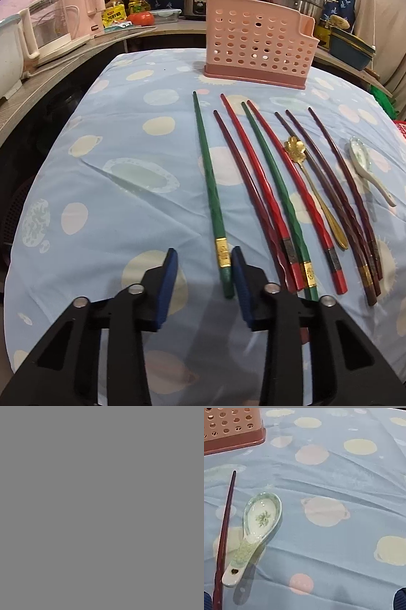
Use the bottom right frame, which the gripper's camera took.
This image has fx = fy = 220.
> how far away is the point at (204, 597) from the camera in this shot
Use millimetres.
95
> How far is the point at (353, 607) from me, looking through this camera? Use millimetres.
159
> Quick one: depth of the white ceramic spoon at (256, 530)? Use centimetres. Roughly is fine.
22
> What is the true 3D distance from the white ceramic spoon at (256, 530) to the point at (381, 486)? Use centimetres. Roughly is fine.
15
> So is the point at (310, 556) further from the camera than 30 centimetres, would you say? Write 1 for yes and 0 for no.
0
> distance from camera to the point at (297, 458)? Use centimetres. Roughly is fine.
31
